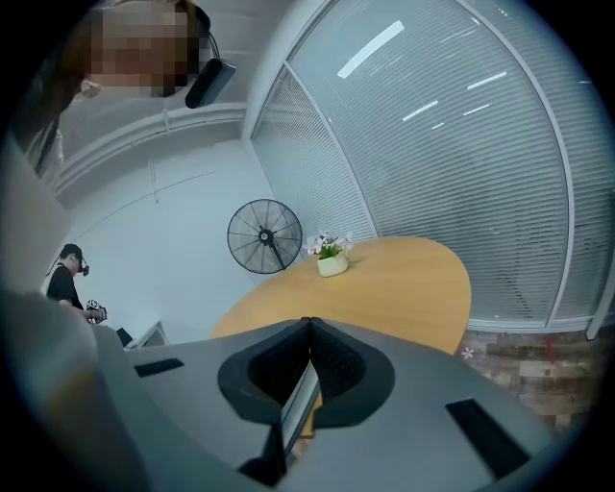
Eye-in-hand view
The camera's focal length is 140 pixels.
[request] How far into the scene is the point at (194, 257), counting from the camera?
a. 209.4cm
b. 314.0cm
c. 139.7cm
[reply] c
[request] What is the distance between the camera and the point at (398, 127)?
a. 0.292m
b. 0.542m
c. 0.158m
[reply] b
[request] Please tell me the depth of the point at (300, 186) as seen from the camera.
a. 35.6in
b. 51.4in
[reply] b
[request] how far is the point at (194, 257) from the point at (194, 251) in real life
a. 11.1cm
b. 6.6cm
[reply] b
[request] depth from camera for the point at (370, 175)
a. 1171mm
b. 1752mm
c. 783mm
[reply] c
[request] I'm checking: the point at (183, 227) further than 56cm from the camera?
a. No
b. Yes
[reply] b
